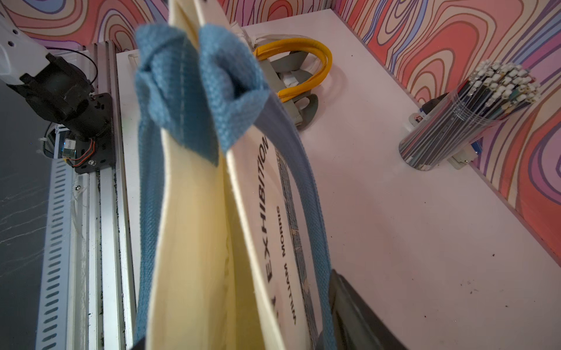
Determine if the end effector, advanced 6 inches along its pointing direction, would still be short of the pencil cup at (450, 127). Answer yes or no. Yes.
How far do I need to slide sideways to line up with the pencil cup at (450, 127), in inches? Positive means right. 12.0
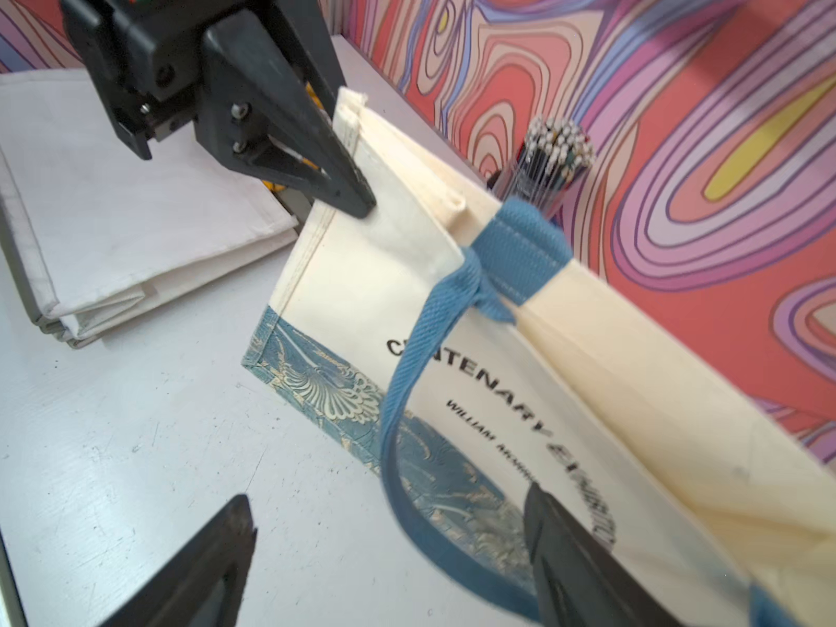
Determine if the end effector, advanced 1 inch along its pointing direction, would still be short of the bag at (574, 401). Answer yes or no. Yes.
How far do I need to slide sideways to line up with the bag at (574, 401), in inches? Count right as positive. 3.1
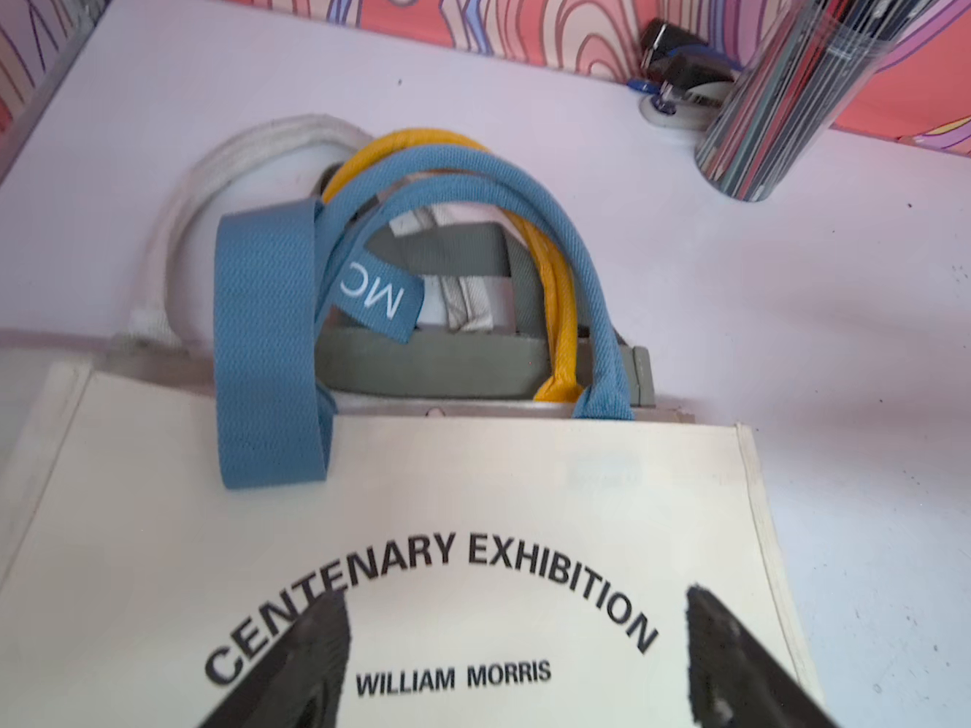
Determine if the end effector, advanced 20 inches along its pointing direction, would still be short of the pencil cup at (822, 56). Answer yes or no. No.
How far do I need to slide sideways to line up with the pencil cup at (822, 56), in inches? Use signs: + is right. 9.0
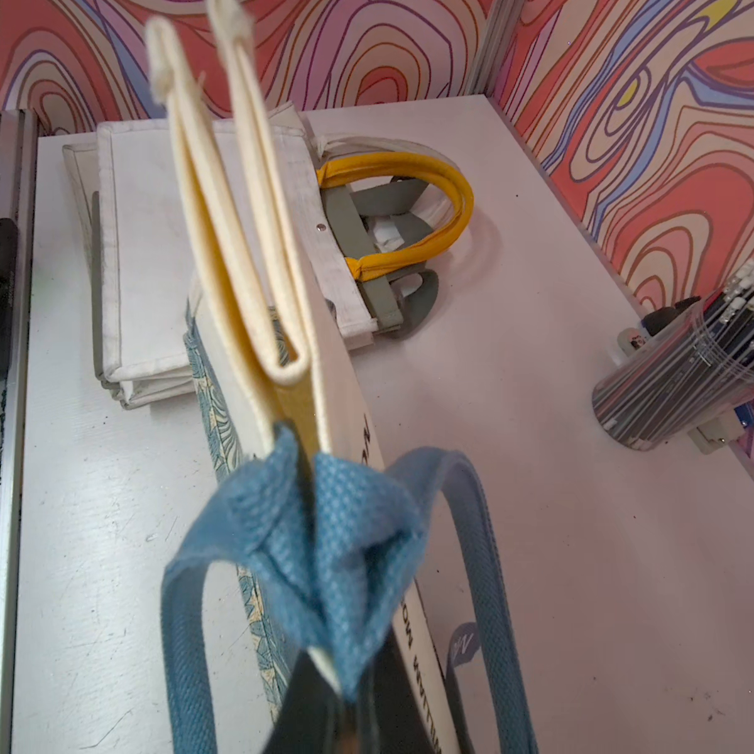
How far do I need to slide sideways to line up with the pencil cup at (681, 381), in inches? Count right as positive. 11.2
